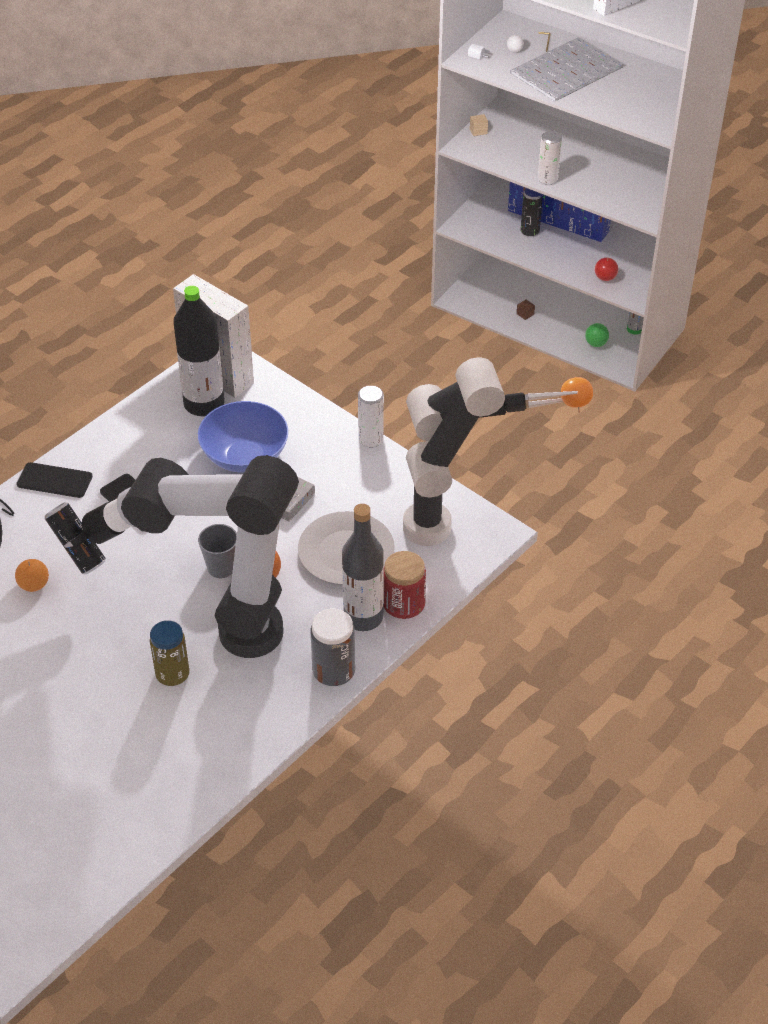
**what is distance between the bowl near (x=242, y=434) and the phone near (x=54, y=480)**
1.3 feet.

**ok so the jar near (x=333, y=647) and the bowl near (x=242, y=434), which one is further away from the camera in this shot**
The bowl.

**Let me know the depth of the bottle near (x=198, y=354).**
11.0 feet.

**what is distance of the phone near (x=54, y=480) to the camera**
10.9 feet.

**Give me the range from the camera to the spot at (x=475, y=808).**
11.8 feet.

